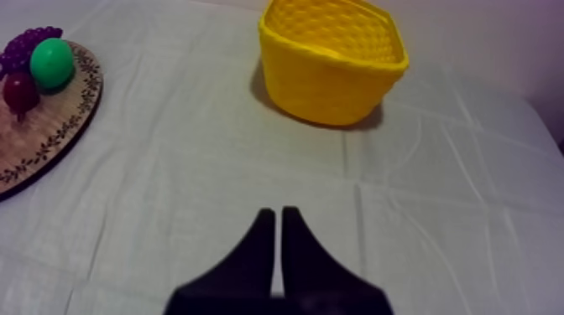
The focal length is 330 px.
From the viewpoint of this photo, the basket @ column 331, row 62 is 0.32m away.
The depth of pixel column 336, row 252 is 0.29m.
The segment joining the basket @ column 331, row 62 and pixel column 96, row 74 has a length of 0.30m.
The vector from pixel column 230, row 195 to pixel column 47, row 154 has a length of 0.20m.
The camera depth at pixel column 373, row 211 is 0.34m.
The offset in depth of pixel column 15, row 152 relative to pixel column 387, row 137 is -0.16m.
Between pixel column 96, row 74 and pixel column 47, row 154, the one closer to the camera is pixel column 47, row 154.
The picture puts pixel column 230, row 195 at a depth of 0.31m.
